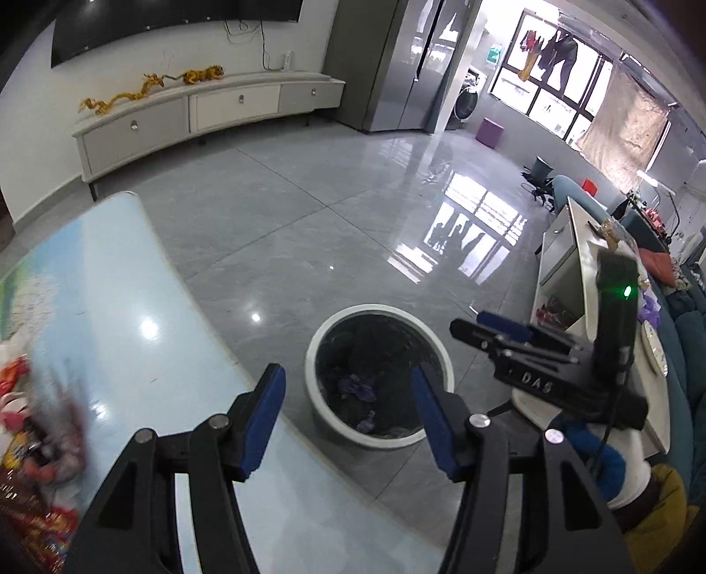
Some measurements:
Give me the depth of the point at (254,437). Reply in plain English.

Seen from the camera, the point at (254,437) lies at a depth of 7 cm.

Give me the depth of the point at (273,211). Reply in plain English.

Seen from the camera, the point at (273,211) lies at a depth of 100 cm.

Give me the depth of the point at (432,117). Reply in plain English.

Seen from the camera, the point at (432,117) lies at a depth of 216 cm.

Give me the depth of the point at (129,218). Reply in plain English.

Seen from the camera, the point at (129,218) lies at a depth of 22 cm.

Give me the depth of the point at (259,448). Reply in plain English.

Seen from the camera, the point at (259,448) lies at a depth of 8 cm.

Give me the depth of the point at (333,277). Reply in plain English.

Seen from the camera, the point at (333,277) lies at a depth of 86 cm.

